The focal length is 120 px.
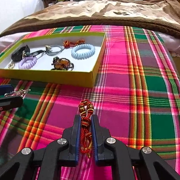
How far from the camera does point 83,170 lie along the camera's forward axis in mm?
108

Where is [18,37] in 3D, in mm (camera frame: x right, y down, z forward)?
(-438, -325, 560)

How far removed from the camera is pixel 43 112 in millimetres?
164

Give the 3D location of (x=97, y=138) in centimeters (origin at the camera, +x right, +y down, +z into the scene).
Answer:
(0.6, 3.6, 8.1)

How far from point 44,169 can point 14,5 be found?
215.3 centimetres

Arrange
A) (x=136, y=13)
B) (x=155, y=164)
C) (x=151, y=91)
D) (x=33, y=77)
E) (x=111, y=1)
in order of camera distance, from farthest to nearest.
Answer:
(x=111, y=1)
(x=136, y=13)
(x=33, y=77)
(x=151, y=91)
(x=155, y=164)

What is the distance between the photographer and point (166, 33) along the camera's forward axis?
15.57 inches

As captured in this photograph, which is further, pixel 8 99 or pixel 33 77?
pixel 33 77

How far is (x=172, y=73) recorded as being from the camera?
18.6 cm

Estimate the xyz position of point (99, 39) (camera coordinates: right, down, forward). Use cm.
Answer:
(2.3, -12.3, 26.4)

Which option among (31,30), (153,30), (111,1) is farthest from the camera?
(111,1)

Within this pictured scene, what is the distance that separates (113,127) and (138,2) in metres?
1.770

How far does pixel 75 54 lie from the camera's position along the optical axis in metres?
0.240

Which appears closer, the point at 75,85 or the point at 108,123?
the point at 108,123

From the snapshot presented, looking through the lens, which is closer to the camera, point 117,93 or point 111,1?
point 117,93

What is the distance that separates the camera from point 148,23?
410 mm

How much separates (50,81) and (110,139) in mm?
156

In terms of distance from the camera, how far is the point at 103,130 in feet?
0.301

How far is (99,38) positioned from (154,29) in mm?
334

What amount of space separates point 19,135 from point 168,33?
2.027ft

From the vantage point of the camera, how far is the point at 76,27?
0.382 metres

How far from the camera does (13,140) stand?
13.4cm

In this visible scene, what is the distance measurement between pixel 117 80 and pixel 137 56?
8.8 cm
